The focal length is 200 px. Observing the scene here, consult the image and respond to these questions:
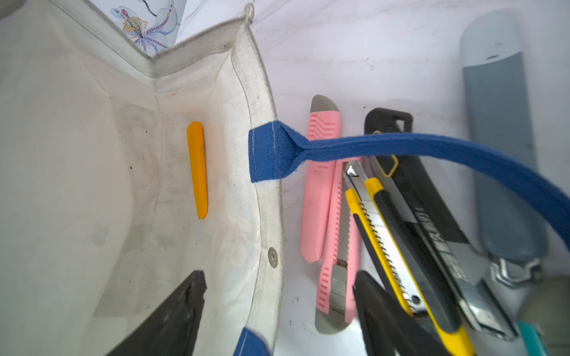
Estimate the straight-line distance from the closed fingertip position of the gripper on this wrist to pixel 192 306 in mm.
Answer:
38

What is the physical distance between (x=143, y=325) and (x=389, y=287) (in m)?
0.155

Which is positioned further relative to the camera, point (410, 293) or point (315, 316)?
point (315, 316)

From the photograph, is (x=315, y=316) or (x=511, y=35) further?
(x=315, y=316)

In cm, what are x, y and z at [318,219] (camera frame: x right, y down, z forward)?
(3.9, 4.4, 19.3)

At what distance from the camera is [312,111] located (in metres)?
0.210

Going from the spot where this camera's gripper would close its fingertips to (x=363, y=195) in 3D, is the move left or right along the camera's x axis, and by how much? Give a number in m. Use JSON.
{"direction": "right", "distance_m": 0.071}

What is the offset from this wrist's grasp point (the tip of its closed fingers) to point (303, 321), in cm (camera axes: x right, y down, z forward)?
(2.4, 9.0, 10.5)

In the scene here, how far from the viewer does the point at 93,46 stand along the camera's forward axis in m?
0.129

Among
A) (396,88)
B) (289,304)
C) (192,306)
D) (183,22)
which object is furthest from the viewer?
(183,22)

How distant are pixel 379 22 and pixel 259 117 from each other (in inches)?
6.61

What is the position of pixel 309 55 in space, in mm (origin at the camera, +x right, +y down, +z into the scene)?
(36, -126, 234)

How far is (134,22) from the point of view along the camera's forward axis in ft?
1.569

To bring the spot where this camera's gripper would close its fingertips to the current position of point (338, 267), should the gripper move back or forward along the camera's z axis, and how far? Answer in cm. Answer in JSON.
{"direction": "forward", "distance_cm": 8.1}

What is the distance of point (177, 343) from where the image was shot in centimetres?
7.6

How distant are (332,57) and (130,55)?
184mm

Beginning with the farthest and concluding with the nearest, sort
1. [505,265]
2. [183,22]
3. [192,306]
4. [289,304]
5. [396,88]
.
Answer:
1. [183,22]
2. [289,304]
3. [396,88]
4. [505,265]
5. [192,306]

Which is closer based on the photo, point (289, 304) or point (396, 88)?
point (396, 88)

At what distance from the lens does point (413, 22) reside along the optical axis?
0.173 metres

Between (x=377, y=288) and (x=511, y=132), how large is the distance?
0.128 metres

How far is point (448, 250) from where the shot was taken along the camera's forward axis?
13.1 cm

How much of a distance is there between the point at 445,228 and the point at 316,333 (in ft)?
0.474

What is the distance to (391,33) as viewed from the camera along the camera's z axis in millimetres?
183

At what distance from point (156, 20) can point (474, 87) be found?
2.144 ft

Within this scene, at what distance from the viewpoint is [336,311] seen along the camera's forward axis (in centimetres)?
16.9

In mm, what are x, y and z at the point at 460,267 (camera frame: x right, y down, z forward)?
(117, 58, 128)

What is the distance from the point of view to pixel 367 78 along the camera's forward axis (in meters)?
0.190
